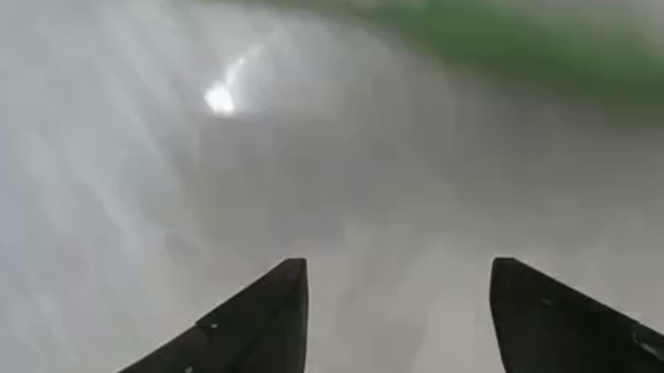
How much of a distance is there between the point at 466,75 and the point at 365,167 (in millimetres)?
34

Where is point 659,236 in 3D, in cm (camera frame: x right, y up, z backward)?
(8.6, -1.3, -13.2)

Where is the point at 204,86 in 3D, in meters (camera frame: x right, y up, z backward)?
(-0.032, 0.025, -0.135)

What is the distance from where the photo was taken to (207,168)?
0.140 m

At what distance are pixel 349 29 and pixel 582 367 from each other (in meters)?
0.091

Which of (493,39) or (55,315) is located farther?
(55,315)

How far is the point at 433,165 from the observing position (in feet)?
0.439

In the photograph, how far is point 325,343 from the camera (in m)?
0.149

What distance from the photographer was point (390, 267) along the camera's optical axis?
14.2cm

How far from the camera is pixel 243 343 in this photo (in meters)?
0.069

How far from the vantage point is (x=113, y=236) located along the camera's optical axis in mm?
147

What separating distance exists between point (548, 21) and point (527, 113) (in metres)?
0.022

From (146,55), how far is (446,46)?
7.5 cm

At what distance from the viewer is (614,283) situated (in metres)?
0.136

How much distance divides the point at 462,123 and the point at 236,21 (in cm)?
6.2

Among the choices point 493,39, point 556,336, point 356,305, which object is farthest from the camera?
point 356,305

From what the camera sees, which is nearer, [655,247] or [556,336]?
[556,336]

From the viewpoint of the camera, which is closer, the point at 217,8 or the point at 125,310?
the point at 217,8

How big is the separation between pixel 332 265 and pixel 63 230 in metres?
0.076

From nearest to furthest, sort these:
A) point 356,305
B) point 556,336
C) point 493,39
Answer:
1. point 556,336
2. point 493,39
3. point 356,305

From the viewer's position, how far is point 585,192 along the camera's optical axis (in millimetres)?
132

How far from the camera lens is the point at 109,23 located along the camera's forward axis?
13.3 cm

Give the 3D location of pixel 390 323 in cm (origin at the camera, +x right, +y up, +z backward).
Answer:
(1.6, -3.9, -14.6)
